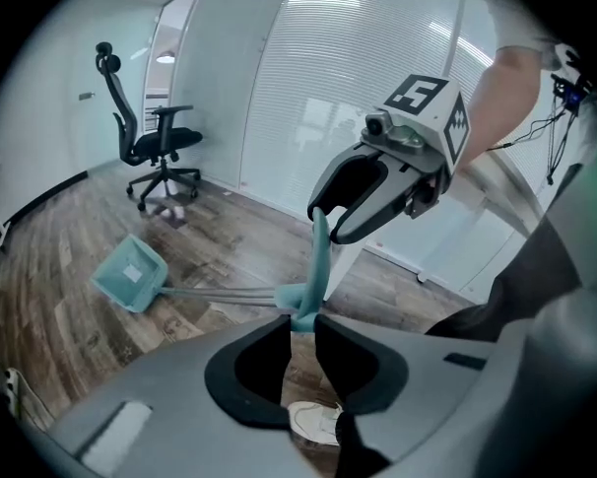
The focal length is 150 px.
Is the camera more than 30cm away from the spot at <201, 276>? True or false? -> True.
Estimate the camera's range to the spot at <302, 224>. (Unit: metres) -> 1.107m.
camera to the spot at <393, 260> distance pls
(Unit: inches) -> 40.8in.
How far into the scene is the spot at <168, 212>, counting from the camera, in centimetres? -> 81.5cm.
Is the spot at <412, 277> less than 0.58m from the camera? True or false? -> False.
